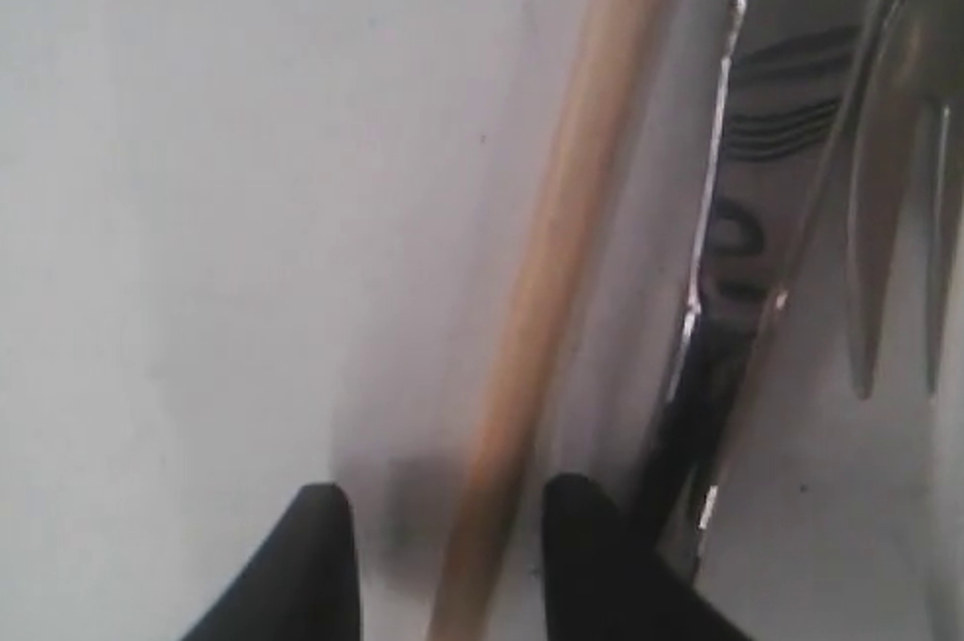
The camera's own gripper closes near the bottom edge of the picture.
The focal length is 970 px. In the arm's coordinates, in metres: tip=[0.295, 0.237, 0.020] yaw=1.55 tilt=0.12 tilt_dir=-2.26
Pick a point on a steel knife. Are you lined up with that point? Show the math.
Steel knife: at (730, 254)
Where the gripper would land: (450, 583)
Gap right in the image ≈ 0.032 m
Gap up in the image ≈ 0.046 m
Image right, in the arm's axes = (cos(yaw), sin(yaw)) = (cos(1.55), sin(1.55)) = (0.021, 1.000)
Image up, in the arm's axes = (-sin(yaw), cos(yaw)) = (-1.000, 0.021)
Move = gap right * image right + gap up * image up = 0.032 * (0.021, 1.000) + 0.046 * (-1.000, 0.021) = (-0.045, 0.033) m
New position = tip + move = (0.295, 0.237) + (-0.045, 0.033) = (0.250, 0.270) m
Length of the move = sqrt((-0.045)^2 + 0.033^2) = 0.056 m
Lined up (within 0.02 m)? 0.056 >= 0.02, so no
